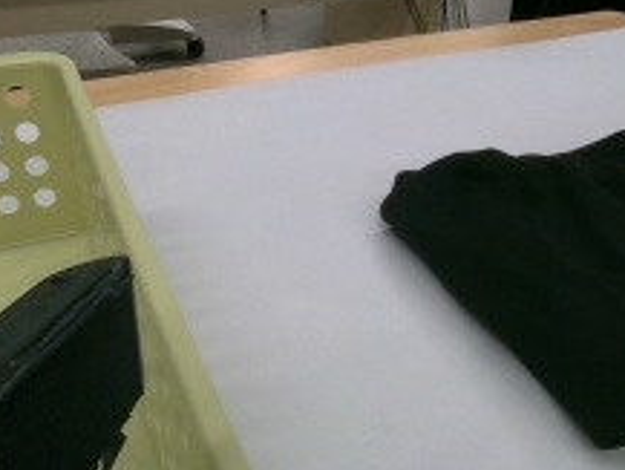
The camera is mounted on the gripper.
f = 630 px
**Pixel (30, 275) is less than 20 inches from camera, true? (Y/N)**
Y.

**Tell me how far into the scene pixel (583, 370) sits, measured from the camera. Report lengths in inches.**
8.6 inches.

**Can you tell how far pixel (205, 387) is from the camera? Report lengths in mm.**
123 millimetres.

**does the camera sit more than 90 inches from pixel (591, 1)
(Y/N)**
N.

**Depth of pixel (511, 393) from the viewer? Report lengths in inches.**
8.9 inches.

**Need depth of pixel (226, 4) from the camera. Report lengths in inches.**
57.4 inches.

